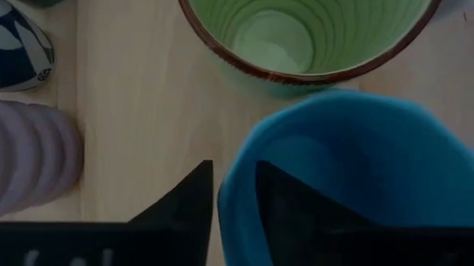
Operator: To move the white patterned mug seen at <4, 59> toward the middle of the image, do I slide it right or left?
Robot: right
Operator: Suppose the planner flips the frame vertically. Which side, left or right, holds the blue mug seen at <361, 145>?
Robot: right
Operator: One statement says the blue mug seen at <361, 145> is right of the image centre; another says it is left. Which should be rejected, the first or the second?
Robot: the second
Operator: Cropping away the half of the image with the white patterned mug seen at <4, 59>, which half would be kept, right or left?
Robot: right
